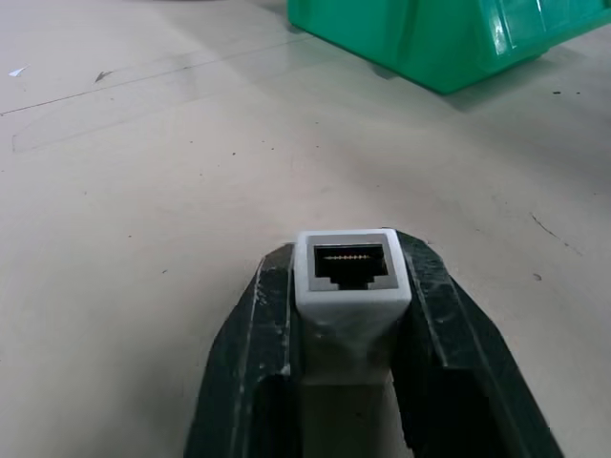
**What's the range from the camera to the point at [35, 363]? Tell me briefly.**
Depth: 0.091m.

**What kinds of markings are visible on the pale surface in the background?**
Dark specks and thin lines

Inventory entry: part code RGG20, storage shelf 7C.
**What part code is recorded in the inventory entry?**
RGG20

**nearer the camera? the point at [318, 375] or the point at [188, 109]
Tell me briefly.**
The point at [318, 375] sits closer.

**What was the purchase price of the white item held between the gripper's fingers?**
The price of the white item cannot be determined from the photo.

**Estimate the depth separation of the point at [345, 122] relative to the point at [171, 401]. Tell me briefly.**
Looks like 0.092m.

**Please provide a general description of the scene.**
Two dark gripper fingers hold a small white block-like component with a rectangular socket facing the camera. Beneath it is a pale surface, and part of a green plastic object is visible at the upper right.

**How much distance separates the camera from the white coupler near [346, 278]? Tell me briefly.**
I'd say 0.078m.

